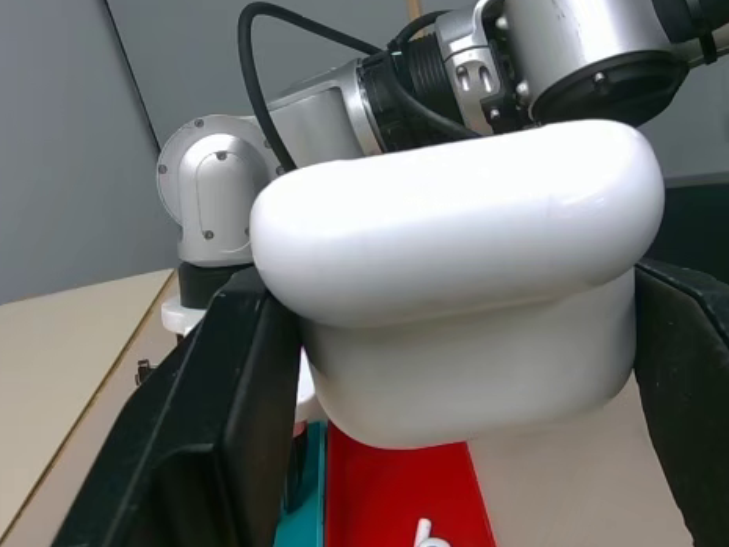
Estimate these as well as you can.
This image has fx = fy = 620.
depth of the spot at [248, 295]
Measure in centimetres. about 8.3 cm
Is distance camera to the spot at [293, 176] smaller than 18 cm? yes
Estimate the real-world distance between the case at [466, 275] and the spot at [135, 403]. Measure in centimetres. about 4.0 cm
